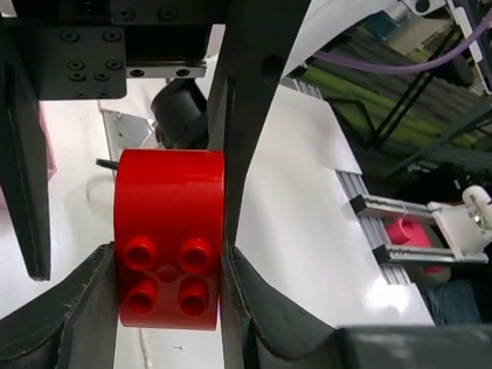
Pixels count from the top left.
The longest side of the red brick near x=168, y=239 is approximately 5.8 cm.
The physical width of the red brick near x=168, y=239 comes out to 3.2 cm.
